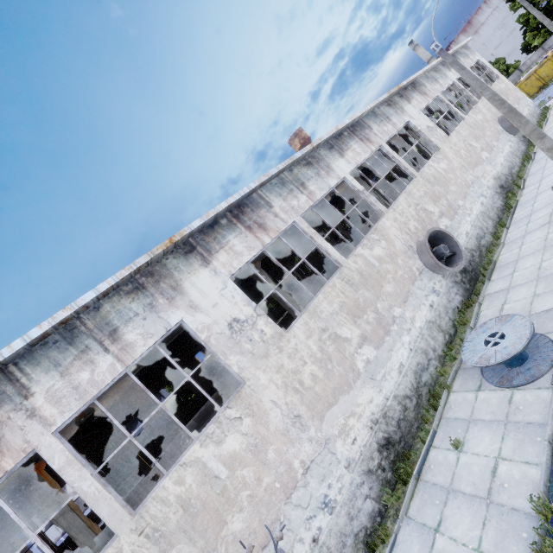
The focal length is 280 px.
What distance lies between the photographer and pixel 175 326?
26.7 feet

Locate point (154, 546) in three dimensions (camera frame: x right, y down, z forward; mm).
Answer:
(-2672, 5901, 6043)

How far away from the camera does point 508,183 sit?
18188 mm

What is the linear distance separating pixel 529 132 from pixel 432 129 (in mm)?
7583

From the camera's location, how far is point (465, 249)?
13875 mm

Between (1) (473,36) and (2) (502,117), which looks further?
(1) (473,36)

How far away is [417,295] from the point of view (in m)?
11.6

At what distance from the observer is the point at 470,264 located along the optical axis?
1352 centimetres

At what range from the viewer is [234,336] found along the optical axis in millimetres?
8406

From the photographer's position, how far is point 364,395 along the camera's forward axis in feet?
29.6

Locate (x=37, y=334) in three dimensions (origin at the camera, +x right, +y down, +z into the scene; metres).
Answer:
(-5.61, 1.37, 6.49)

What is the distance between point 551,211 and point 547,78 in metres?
36.7

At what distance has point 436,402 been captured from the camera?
9.02 m

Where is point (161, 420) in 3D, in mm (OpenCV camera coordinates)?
(-30559, 38113, 73250)

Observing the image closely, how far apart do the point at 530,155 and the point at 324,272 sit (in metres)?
18.5

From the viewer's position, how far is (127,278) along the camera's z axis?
7.89 meters

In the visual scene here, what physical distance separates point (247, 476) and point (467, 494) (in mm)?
5278

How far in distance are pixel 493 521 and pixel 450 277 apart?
9.23m

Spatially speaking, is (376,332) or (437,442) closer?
(437,442)

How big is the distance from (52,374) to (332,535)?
8.14 metres

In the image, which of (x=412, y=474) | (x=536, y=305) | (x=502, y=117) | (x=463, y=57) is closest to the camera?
(x=412, y=474)

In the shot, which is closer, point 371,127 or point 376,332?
point 376,332

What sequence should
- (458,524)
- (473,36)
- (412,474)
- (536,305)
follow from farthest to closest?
(473,36)
(536,305)
(412,474)
(458,524)
